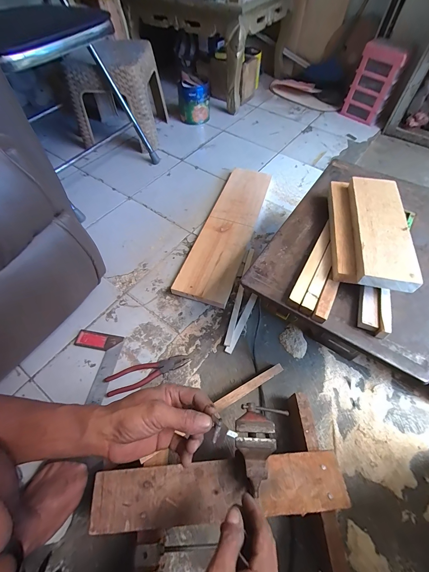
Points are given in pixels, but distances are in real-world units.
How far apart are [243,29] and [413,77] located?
28.41 inches

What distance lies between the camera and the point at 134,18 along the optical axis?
1.24m

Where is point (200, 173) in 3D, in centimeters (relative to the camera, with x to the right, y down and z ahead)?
(-5.8, -46.1, 104.2)

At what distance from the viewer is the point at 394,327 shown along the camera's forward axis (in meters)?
0.43

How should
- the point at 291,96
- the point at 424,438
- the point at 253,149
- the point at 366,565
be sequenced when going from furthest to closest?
the point at 291,96 → the point at 253,149 → the point at 424,438 → the point at 366,565

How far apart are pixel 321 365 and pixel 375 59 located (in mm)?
1336

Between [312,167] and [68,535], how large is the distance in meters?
1.30

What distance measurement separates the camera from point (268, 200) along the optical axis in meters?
0.94

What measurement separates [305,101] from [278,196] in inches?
31.02

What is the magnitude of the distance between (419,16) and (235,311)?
1419 millimetres

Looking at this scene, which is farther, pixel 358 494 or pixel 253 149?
pixel 253 149

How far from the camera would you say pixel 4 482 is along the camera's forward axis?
0.875 ft

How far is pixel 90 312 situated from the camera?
0.70m

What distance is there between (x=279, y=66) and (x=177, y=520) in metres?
2.04

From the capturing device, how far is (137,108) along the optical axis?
977 mm

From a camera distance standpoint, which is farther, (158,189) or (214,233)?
(158,189)

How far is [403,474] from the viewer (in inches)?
20.11

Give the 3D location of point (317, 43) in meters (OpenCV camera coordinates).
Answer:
(0.526, -1.244, 1.301)

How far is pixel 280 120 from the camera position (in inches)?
49.74

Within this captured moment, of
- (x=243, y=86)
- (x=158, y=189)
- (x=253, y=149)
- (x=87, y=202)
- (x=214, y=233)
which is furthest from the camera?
(x=243, y=86)

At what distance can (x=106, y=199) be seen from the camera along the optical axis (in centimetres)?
92.2

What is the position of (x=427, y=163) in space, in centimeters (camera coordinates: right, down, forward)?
(92.1, -52.9, 109.6)
